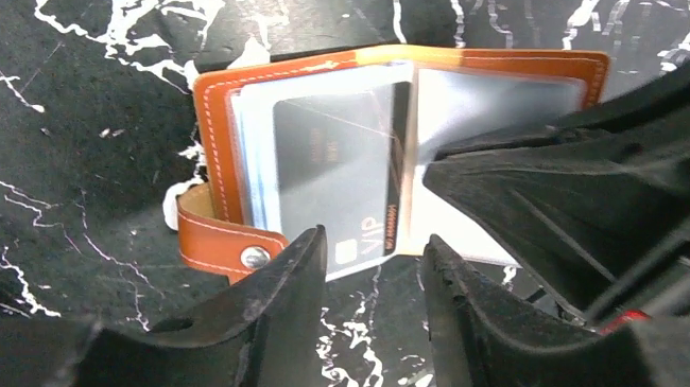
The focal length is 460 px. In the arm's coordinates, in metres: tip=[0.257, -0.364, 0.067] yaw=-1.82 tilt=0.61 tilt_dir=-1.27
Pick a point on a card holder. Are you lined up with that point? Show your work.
Card holder: pixel (223, 245)
Spot straight below the gripper: (321, 181)
Offset right in the image ~ -0.042 m
Offset up in the image ~ -0.005 m
Image right, in the arm's axes = (cos(yaw), sin(yaw)) = (cos(-1.82), sin(-1.82)) = (-0.247, -0.969)
Image up, in the arm's axes = (-sin(yaw), cos(yaw)) = (0.969, -0.247)
Move = offset right * image right + offset up * image up = -0.042 * (-0.247, -0.969) + (-0.005) * (0.969, -0.247) = (0.006, 0.042) m
Goal = tip + move = (0.257, -0.364) + (0.006, 0.042) = (0.263, -0.322) m
Length of the move = sqrt(0.006**2 + 0.042**2) = 0.042 m
Lined up (within 0.02 m)? 0.042 >= 0.02, so no
